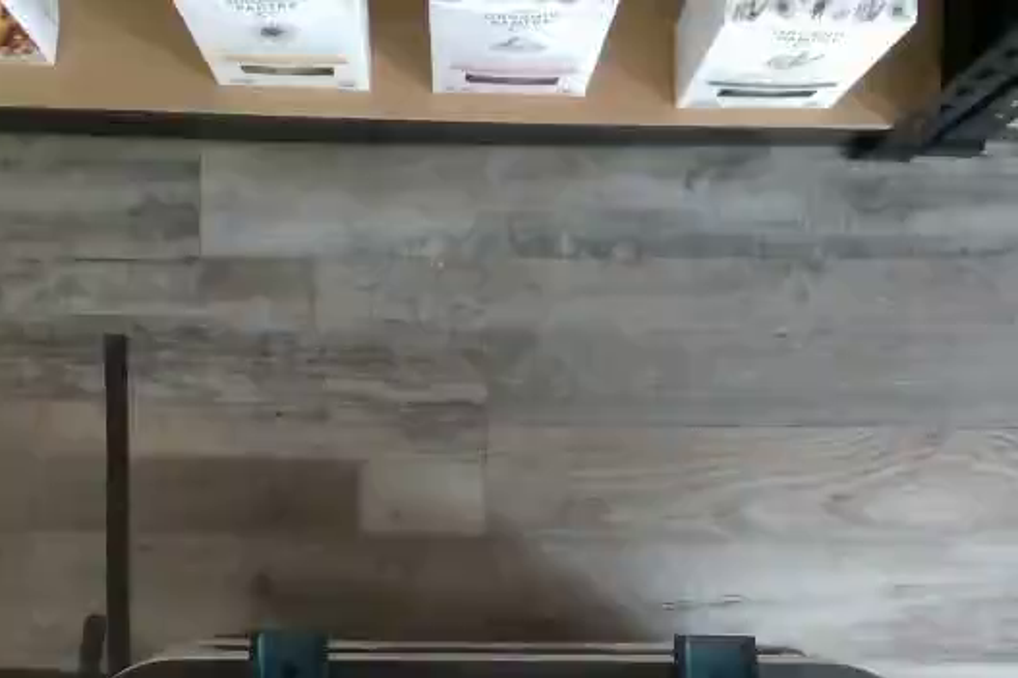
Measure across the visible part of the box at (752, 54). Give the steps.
True span ≈ 15.2 cm
Opposite edges: (677, 54), (883, 54)
Apparent span = 883 − 677 = 206 px
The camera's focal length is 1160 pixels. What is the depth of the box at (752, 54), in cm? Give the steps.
Depth = focal length × true span / apparent span = 1160 × 15.2 / 206 = 85.6 cm
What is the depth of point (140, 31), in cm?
93.2
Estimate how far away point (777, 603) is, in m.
0.988
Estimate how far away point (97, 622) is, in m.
1.002
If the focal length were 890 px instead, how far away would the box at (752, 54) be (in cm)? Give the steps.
Depth = focal length × true span / apparent span = 890 × 15.2 / 206 = 65.7 cm
